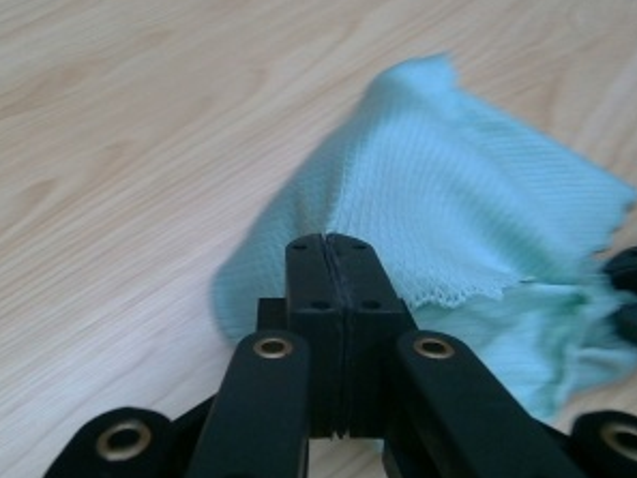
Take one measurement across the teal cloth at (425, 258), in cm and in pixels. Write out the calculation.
Actual size ≈ 13.5 cm
Edges: (298, 169), (601, 383)
Size in pixels = √((601 - 298)² + (383 - 169)²) = 371 px
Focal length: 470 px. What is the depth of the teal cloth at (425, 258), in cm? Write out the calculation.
Depth = focal length · actual size / size in pixels = 470 · 13.5 / 371 = 17.1 cm
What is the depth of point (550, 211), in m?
0.193
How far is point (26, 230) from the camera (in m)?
0.194
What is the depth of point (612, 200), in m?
0.195
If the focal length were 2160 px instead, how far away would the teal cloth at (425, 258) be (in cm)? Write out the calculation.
Depth = focal length · actual size / size in pixels = 2160 · 13.5 / 371 = 78.6 cm
